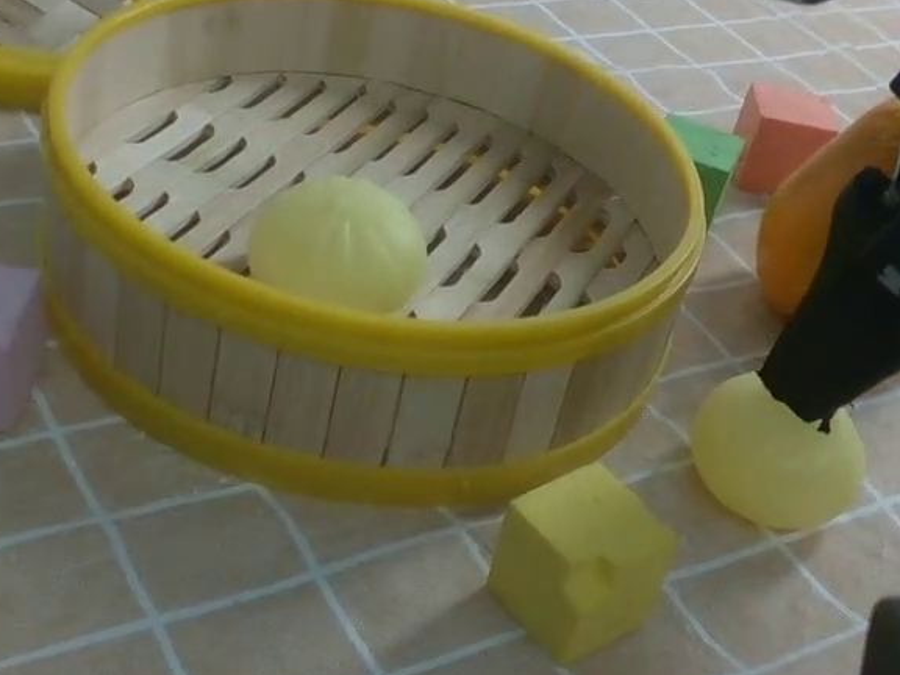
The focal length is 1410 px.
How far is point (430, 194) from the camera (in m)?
0.516
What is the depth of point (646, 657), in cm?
39.7
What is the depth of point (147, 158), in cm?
48.9
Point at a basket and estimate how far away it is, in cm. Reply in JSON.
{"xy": [246, 86], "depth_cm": 54.7}
